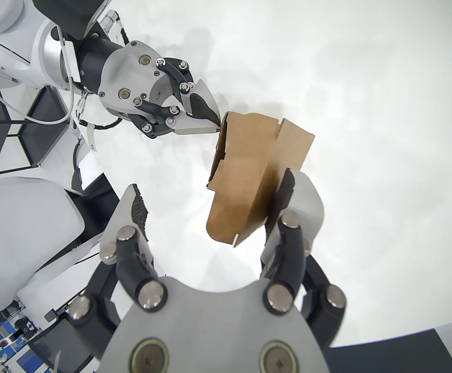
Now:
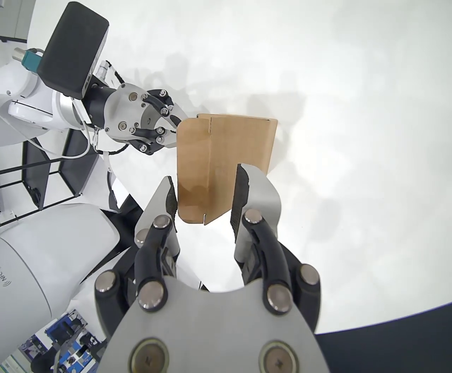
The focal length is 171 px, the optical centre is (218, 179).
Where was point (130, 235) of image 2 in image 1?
[95, 224]
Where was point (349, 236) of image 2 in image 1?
[343, 261]
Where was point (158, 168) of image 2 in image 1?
[151, 157]
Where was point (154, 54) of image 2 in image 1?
[173, 23]
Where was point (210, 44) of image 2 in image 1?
[245, 30]
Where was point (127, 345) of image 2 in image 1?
on the gripper
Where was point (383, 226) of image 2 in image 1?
[377, 256]
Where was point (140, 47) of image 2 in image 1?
[158, 11]
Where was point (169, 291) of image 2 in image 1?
on the gripper
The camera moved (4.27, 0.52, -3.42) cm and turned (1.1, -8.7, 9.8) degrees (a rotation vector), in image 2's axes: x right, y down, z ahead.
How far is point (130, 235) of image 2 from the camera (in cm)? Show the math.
Match in image 1: (95, 224)
Lens distortion: small
Without the rotation = (95, 224) rotated by (-1.1, 8.7, -9.8) degrees = (139, 240)
Shift in x = 139 - 130 = 9 px, too small to triangulate
Depth ≈ 71.7 cm
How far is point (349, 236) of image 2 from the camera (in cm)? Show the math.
Match in image 1: (343, 261)
Lens distortion: too large to triangulate
Depth ≈ 23.4 cm
